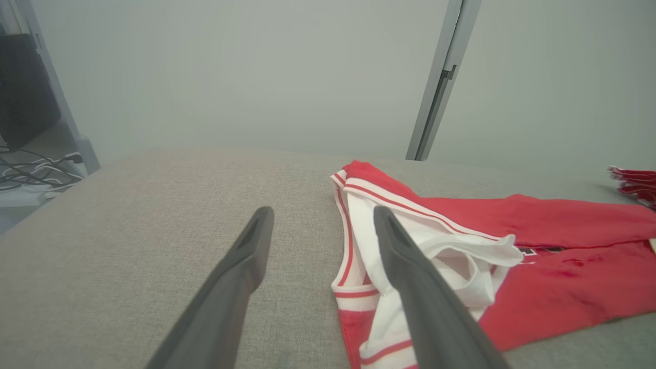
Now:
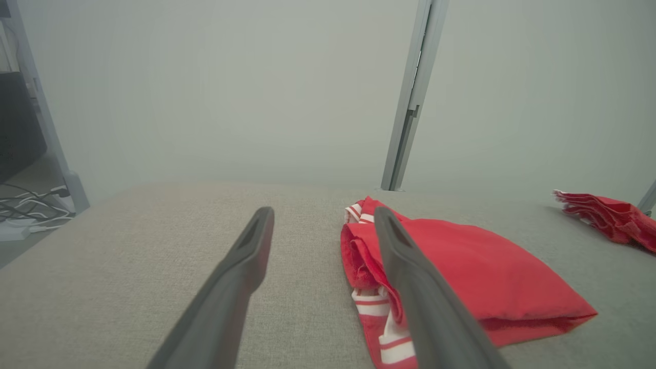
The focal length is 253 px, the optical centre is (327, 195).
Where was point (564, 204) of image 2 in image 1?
[620, 182]
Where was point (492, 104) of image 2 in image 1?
[539, 66]
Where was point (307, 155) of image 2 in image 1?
[327, 120]
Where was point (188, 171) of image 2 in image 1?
[201, 137]
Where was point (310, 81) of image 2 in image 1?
[333, 34]
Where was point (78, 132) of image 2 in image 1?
[85, 93]
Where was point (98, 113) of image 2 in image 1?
[104, 72]
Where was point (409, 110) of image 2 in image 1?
[444, 71]
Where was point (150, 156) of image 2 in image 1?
[161, 119]
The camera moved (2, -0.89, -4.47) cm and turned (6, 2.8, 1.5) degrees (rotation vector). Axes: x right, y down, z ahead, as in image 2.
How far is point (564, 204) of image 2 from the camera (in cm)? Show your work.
In image 1: (620, 182)
Lens distortion: too large to triangulate
Estimated depth ≈ 47.2 cm
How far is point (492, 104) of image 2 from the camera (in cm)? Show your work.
In image 1: (539, 66)
Lens distortion: too large to triangulate
Estimated depth ≈ 69.5 cm
